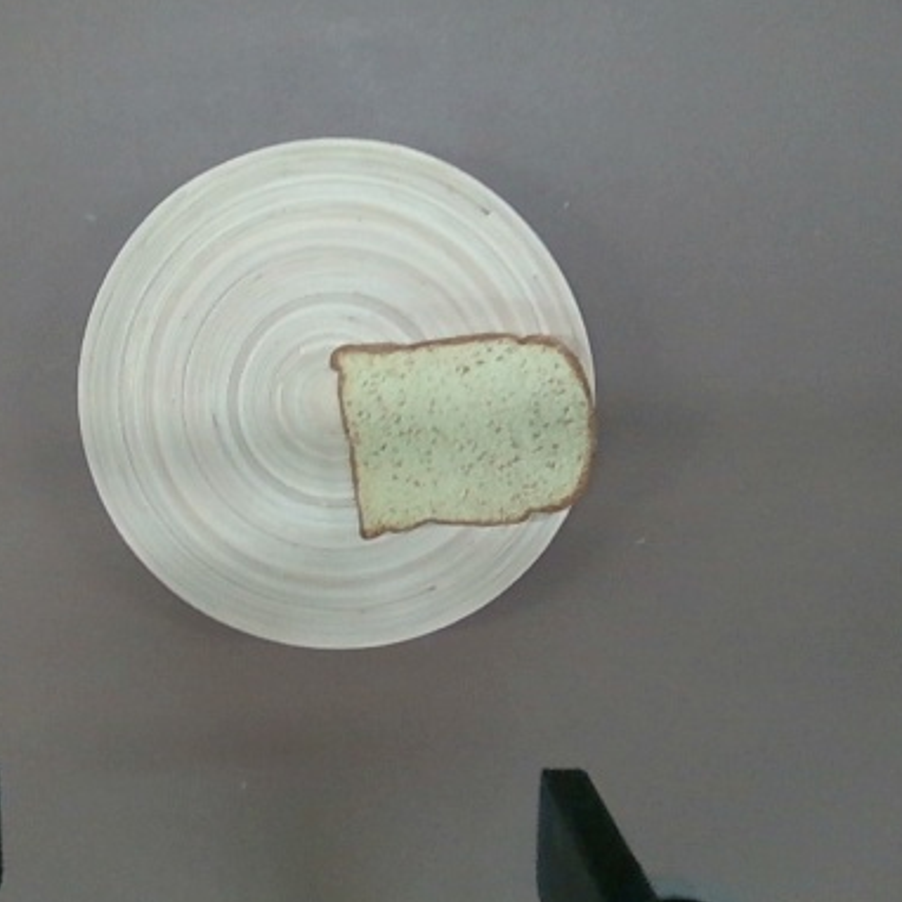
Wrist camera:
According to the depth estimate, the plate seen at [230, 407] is 0.557 m from the camera.
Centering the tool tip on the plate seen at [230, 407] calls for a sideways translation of 0.051 m left.
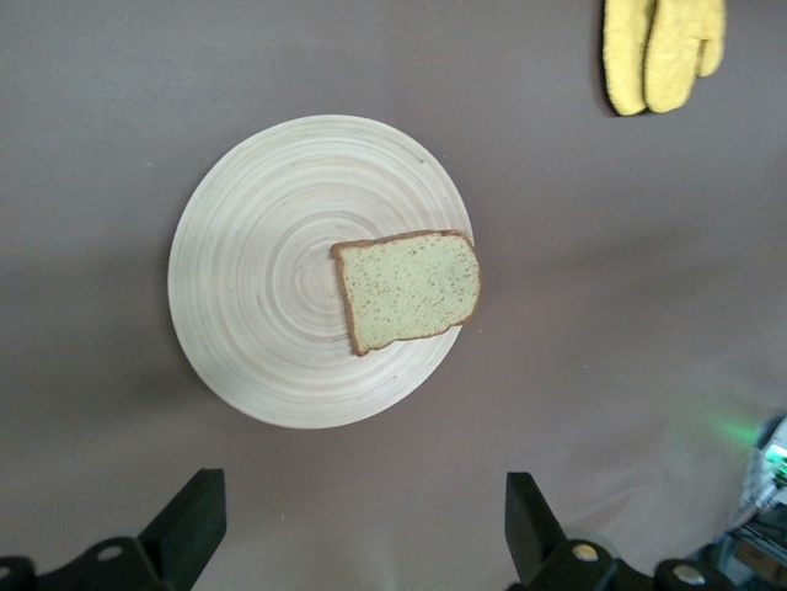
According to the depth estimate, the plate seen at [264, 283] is 0.442 m from the camera.
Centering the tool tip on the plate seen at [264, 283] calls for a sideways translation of 0.113 m left.
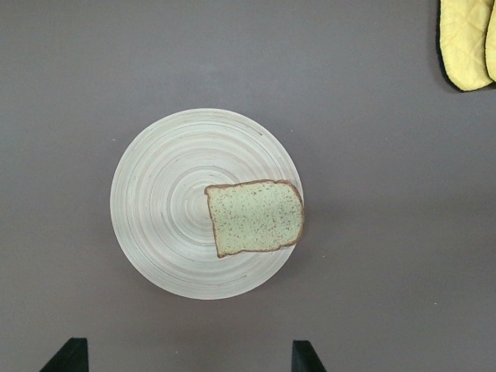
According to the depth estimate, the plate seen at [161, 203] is 0.557 m from the camera.
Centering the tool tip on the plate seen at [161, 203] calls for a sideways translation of 0.073 m left.
